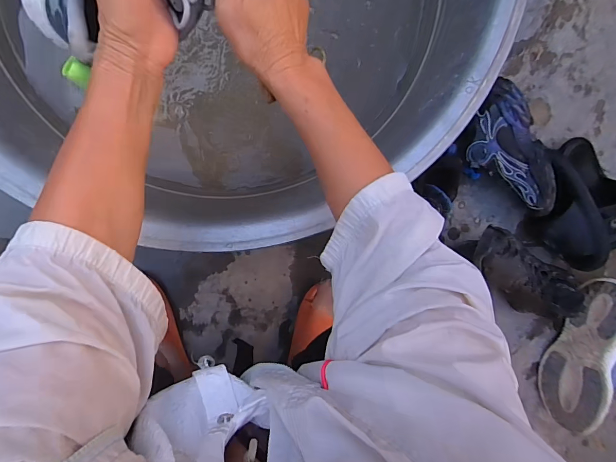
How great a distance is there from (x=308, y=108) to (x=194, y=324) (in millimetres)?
491

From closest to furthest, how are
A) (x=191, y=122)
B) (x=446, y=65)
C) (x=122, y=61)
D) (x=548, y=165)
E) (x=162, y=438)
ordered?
(x=162, y=438), (x=122, y=61), (x=446, y=65), (x=191, y=122), (x=548, y=165)

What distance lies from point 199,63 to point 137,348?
0.423 meters

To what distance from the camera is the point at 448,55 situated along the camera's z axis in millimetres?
485

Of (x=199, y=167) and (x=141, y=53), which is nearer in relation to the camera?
(x=141, y=53)

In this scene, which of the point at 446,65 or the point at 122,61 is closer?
the point at 122,61

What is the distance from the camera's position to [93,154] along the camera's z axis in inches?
10.53

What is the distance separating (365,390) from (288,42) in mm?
267

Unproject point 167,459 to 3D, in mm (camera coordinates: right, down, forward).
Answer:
(-90, 146, 227)

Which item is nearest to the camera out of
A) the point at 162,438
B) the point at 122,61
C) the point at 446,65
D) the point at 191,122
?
the point at 162,438

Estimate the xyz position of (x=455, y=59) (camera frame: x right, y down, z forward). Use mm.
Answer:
(190, -223, 471)

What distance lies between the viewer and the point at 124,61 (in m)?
0.272

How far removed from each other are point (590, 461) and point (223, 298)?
0.903 metres

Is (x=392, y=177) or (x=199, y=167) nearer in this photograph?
(x=392, y=177)

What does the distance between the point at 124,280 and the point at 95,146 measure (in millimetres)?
104

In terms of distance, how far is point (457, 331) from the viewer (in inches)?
9.79

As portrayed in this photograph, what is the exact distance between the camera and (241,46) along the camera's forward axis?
11.26 inches

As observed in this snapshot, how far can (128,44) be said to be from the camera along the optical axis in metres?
0.270

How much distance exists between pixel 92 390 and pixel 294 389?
0.408ft

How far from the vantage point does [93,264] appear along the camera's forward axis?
0.257 metres

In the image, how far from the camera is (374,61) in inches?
22.04

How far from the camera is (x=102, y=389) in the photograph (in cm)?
21.9

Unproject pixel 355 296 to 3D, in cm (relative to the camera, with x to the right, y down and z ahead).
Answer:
(3.9, 5.3, 29.6)
